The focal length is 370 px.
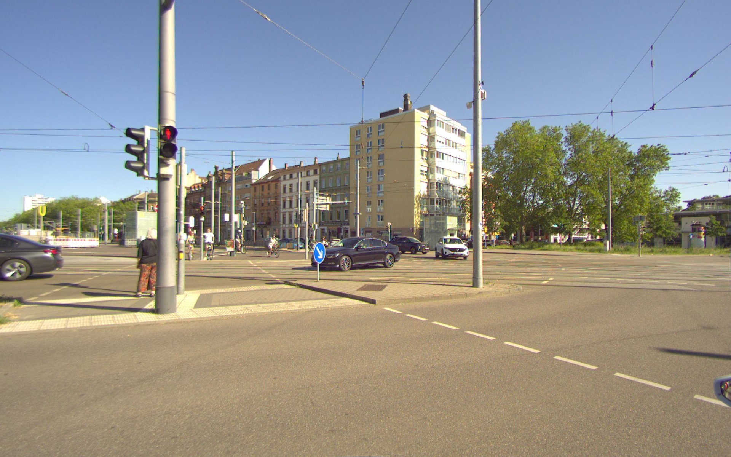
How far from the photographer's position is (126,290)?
31.1 ft

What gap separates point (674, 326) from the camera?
6463 mm

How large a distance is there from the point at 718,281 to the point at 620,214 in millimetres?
56348

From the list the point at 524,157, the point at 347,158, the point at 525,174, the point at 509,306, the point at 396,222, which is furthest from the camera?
the point at 347,158

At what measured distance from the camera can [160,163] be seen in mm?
6472

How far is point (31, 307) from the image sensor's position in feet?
22.8

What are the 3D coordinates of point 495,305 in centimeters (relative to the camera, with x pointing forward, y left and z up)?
(795, -271, -150)

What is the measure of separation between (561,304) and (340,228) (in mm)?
68211

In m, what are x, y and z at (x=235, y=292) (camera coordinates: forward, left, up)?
(9.01, 3.20, -1.42)

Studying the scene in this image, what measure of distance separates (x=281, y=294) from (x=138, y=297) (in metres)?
3.10

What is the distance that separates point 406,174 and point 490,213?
15.3 meters

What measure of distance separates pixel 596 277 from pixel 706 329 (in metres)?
7.30

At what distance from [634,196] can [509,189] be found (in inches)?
737

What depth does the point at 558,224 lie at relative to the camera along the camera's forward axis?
5065 cm

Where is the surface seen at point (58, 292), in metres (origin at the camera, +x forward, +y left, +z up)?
(9.25, 7.66, -1.45)

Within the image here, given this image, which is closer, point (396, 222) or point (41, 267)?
point (41, 267)

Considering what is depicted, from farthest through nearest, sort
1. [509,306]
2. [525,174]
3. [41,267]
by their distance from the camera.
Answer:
[525,174] > [41,267] > [509,306]

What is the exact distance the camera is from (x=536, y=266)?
18.1 m

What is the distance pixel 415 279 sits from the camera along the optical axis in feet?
36.0

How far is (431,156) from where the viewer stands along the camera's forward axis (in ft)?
220

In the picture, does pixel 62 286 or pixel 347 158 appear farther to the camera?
pixel 347 158

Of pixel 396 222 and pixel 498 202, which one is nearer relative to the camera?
pixel 498 202

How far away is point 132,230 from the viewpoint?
46.8m
